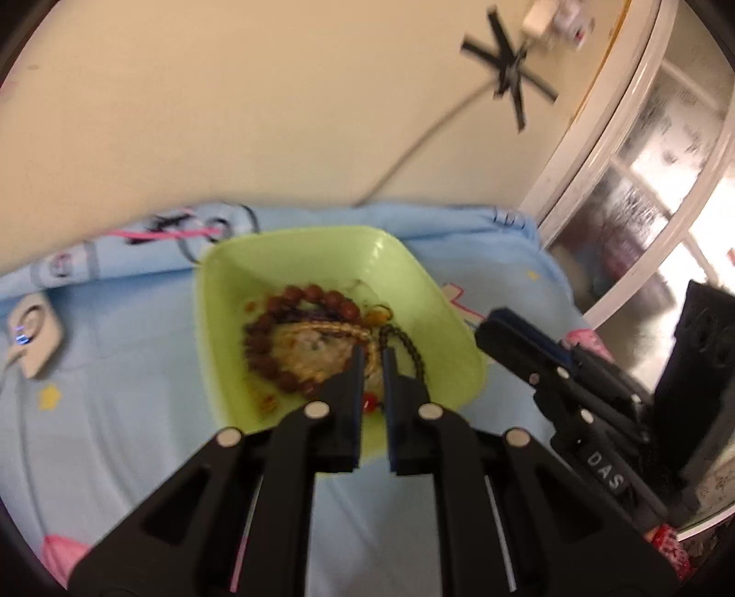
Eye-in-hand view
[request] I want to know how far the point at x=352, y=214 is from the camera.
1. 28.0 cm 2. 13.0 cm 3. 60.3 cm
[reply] 1
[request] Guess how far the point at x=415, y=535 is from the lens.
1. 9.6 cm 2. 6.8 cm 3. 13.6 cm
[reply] 3
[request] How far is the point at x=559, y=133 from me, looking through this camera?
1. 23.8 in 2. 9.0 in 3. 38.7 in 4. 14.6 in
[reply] 4
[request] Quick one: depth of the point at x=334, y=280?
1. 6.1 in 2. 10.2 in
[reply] 2
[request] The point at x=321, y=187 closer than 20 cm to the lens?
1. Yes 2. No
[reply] 2
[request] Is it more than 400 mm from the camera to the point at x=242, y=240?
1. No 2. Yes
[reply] 1
